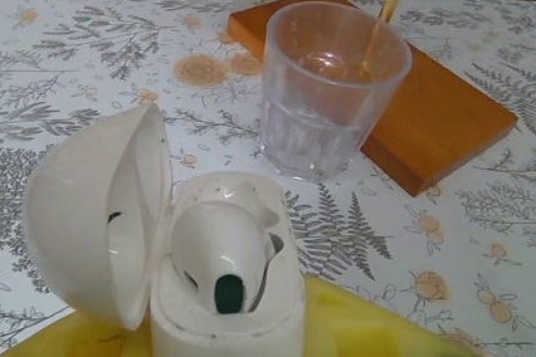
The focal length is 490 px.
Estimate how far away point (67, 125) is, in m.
0.331
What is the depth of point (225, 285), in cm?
6.1
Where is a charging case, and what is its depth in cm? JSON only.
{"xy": [102, 209], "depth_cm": 5.6}
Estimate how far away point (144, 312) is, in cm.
6.4
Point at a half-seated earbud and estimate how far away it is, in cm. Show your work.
Location: (223, 249)
Opposite edges: (171, 239), (265, 272)
Apparent size = √((265 − 171)² + (272 − 239)²) = 100 px
Real size ≈ 1.4 cm
Distance from the camera = focal length × real size ÷ apparent size = 490 × 1.4 ÷ 100 = 6.9 cm
